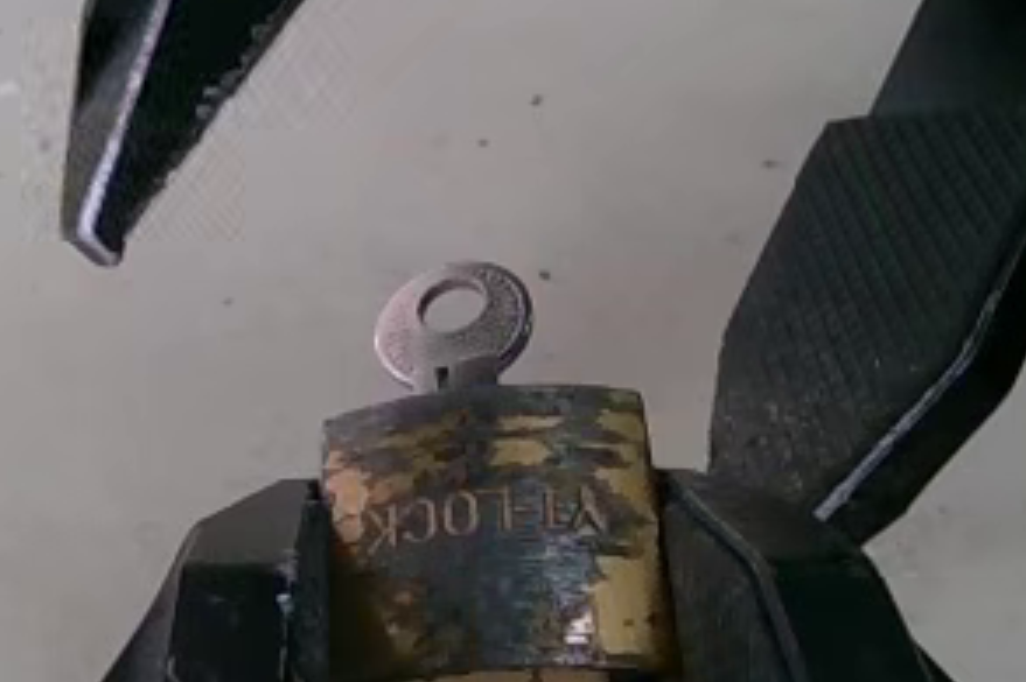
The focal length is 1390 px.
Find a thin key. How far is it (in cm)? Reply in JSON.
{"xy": [432, 354], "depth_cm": 10.4}
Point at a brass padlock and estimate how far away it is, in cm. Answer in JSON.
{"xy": [502, 585], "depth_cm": 8.9}
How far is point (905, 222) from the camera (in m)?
0.119
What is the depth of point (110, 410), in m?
0.214
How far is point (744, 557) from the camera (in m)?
0.080
